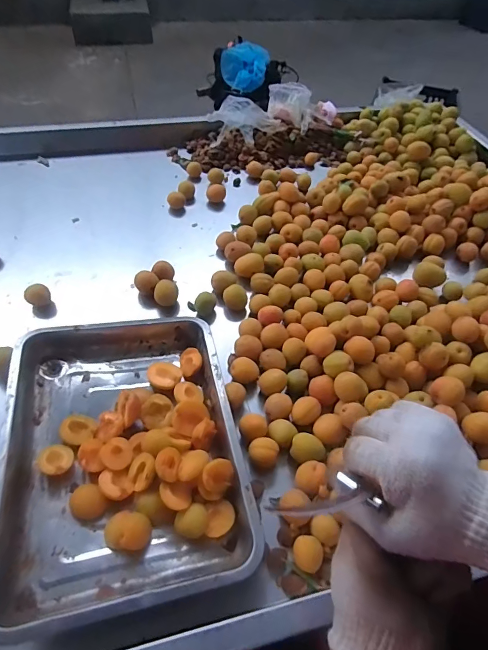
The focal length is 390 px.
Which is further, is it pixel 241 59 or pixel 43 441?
pixel 241 59

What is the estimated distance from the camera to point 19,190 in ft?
2.783

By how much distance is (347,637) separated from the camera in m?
0.260

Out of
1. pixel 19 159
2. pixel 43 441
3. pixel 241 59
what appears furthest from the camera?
pixel 241 59

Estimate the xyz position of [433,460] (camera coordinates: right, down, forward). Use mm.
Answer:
(119, 85, 248)

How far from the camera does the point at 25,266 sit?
2.290 ft

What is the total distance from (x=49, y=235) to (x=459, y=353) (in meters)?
0.737

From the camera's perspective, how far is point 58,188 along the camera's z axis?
85.3cm

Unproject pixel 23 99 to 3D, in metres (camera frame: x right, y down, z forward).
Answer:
(-1.108, -1.131, 1.978)

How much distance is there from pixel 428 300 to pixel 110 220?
61.9cm

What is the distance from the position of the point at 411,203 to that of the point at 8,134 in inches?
36.18

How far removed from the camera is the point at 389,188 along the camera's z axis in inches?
32.73

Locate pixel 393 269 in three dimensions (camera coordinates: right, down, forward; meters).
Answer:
(0.289, -0.107, 0.762)

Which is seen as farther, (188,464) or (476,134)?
(476,134)

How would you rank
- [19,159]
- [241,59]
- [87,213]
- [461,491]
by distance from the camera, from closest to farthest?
[461,491]
[87,213]
[19,159]
[241,59]

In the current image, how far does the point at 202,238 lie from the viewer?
78.3 cm

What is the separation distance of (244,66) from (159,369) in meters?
1.280

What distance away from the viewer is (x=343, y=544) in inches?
11.20

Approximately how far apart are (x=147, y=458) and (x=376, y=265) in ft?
1.615

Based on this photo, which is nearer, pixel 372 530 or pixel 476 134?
pixel 372 530

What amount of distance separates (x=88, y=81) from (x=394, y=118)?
192.2 centimetres

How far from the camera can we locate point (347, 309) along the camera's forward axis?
63.4 centimetres

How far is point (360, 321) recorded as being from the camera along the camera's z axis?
1.871 ft
